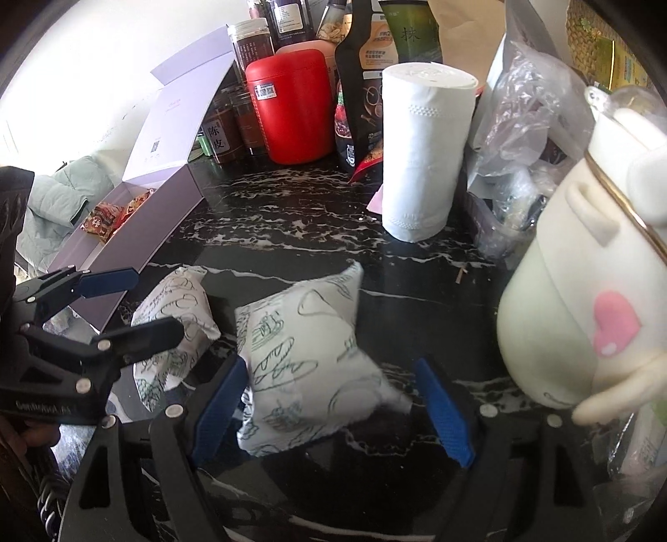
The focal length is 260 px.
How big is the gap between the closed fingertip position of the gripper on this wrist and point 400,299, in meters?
0.07

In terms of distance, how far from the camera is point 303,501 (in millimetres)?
103

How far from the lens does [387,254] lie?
197 millimetres

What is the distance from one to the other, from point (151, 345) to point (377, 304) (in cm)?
14.0

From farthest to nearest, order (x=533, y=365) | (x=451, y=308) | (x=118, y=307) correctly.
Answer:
1. (x=118, y=307)
2. (x=451, y=308)
3. (x=533, y=365)

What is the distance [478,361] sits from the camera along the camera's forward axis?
0.14 metres

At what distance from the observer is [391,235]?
0.683 ft

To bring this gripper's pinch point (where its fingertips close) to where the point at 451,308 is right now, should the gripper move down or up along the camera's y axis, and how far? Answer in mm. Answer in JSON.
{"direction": "up", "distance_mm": 23}

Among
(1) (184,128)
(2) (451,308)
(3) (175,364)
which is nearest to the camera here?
(3) (175,364)

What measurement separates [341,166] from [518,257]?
230mm

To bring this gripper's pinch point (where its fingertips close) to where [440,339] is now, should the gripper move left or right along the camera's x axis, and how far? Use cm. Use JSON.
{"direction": "right", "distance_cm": 6.8}

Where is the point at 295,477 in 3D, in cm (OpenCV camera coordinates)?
(-2.0, 10.4, 11.2)

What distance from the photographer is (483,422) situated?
6.2 cm

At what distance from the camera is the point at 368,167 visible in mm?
223

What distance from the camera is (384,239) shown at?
8.13 inches

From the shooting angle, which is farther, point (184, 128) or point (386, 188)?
point (184, 128)

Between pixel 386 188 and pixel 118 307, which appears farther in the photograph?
pixel 118 307

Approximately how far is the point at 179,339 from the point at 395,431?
0.13m

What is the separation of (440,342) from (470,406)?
7.9 cm

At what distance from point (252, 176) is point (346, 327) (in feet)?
0.95

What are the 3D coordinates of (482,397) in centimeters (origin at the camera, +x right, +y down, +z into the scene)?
(8.9, 6.4, 12.2)

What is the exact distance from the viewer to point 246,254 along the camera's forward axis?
0.725 ft

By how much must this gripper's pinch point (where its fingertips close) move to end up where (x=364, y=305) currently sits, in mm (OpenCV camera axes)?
(22, -25, 43)

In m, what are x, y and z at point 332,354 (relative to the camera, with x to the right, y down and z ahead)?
(0.001, 0.028, 0.107)

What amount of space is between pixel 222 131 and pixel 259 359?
0.39m

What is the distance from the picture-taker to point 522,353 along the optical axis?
0.10 metres

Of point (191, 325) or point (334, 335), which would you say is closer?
point (334, 335)
